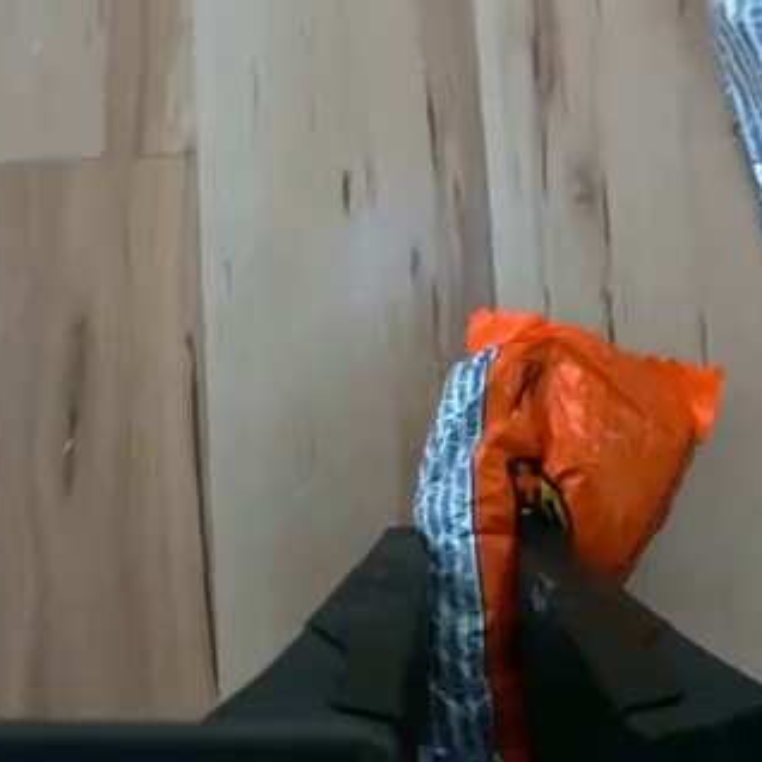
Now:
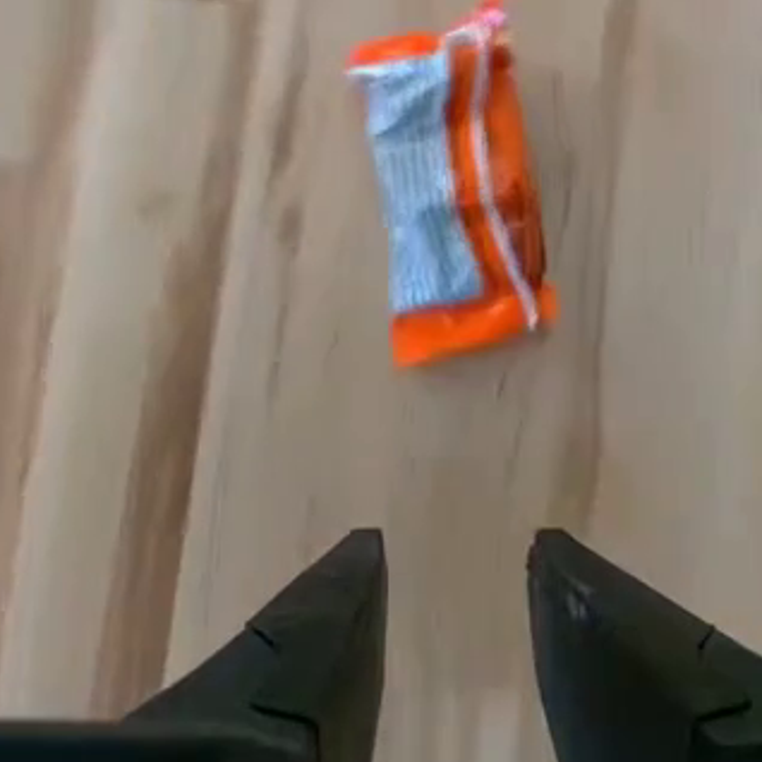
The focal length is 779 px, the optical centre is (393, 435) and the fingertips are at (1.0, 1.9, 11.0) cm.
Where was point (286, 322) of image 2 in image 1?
[616, 318]
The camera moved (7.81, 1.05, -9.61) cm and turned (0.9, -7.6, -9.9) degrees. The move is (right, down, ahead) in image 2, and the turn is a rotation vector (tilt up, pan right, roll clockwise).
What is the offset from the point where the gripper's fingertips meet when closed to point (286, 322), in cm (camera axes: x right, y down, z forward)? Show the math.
Match in image 1: (616, 318)
Lens distortion: small
With the camera's turn undone = (616, 318) rotated by (-0.9, 7.6, 9.9) degrees = (749, 376)
Parallax in x = 749 - 286 = 463 px
Pixels from centre = 749 - 393 = 356 px
Depth = (focal length * move right - pixels from centre * move ahead) / parallax = (779 * 7.81 - 356 * (-9.61)) / 463 = (6083.99 - (-3421.16)) / 463 = 9505.15 / 463 = 20.5 cm
Right of the camera = (x - centre x) * depth / focal length = (286 - 393) * 20.5 / 779 = -2.8 cm
Down from the camera = (y - centre y) * depth / focal length = (322 - 435) * 20.5 / 779 = -3.0 cm
From the fingertips = (right, down, depth) - fingertips = (-2.8, -3.0, 20.5) - (1.0, 1.9, 11.0) = (-3.8, -4.9, 9.5) cm
Between the fingers? no
